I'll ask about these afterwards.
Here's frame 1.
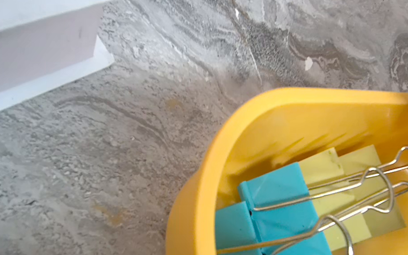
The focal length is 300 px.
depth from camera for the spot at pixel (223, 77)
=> The depth is 177mm.
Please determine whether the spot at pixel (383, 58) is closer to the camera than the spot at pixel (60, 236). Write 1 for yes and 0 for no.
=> 0
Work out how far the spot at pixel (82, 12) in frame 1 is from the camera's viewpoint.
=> Estimated at 108mm.
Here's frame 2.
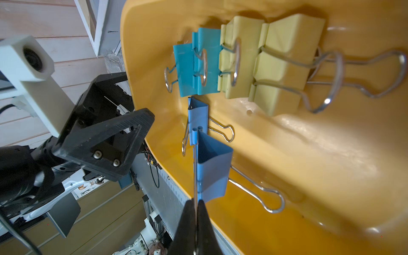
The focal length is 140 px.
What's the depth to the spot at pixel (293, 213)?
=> Approximately 127mm.
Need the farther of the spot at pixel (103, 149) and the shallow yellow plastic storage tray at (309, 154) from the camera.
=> That would be the spot at pixel (103, 149).
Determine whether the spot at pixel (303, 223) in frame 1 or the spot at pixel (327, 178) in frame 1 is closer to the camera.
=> The spot at pixel (303, 223) in frame 1 is nearer the lens.
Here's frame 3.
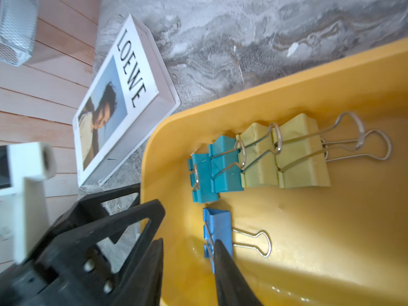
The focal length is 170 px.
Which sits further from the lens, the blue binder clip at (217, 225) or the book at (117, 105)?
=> The book lies farther out.
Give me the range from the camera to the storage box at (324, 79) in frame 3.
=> Approximately 102mm.
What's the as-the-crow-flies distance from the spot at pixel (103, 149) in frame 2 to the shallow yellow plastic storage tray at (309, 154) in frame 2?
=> ~182mm
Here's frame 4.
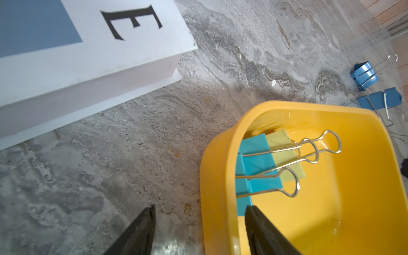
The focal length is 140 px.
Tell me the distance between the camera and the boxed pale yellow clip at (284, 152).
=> Somewhere near 142mm.
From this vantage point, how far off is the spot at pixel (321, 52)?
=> Maybe 264mm.
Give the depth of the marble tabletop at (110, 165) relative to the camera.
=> 105mm.
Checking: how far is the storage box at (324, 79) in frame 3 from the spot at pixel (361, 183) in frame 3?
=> Looks like 80mm.
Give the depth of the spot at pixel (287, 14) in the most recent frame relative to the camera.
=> It's 237mm away.
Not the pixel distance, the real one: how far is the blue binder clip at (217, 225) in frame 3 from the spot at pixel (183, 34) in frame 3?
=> I get 245mm.
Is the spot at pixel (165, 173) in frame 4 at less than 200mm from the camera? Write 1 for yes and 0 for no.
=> 1
